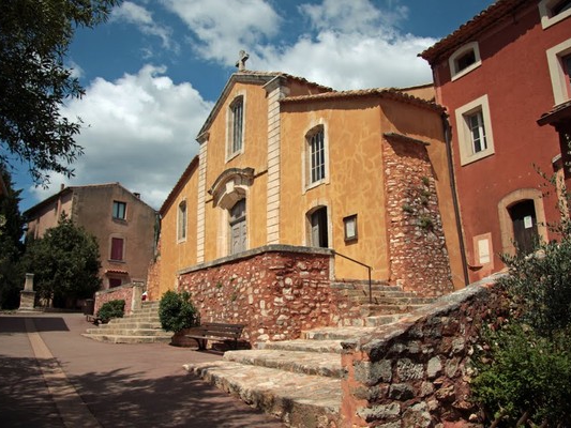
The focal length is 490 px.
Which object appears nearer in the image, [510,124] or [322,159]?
[510,124]

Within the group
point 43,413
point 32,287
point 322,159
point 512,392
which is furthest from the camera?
point 32,287

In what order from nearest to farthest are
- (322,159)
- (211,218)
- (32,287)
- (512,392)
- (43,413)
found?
(512,392) → (43,413) → (322,159) → (211,218) → (32,287)

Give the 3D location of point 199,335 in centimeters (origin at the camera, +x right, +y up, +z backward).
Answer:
(-193, -274, -1095)

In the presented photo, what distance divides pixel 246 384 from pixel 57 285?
93.3 feet

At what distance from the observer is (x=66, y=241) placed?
3167 cm

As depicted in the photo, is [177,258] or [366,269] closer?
[366,269]

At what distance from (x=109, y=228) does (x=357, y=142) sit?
27490mm

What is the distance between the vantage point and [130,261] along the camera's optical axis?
36.7 m

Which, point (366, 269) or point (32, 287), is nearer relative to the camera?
point (366, 269)

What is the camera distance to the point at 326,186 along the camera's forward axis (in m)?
14.2

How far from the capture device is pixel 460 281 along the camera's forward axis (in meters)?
12.9

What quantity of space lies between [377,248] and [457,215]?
2.83 m

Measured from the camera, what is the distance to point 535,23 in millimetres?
12185

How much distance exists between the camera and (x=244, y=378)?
6430 mm

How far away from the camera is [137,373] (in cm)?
793

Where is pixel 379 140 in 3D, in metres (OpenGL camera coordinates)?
(2.49, 1.93, -12.79)

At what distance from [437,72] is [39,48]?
463 inches

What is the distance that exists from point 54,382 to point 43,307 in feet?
86.3

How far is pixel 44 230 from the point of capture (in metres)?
37.6

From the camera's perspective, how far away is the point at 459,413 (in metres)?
4.62

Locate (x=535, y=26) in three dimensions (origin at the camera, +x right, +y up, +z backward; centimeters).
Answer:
(628, 473, -1217)

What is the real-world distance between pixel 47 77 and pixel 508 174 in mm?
10565
